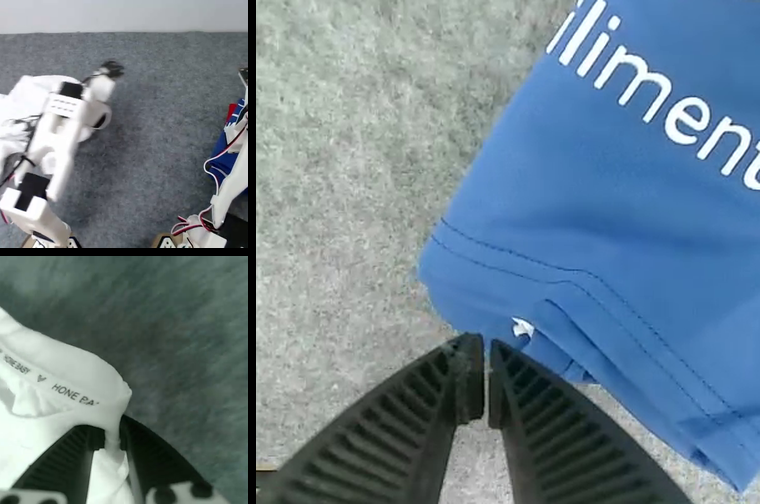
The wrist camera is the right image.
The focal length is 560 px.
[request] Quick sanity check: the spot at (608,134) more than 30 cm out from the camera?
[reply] No
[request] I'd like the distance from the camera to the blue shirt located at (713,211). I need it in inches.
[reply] 6.7 in
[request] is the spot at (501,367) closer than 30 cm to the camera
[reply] Yes
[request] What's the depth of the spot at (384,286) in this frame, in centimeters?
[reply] 24.5 cm
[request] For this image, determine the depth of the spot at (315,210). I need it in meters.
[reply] 0.235 m
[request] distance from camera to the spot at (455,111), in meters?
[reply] 0.225 m
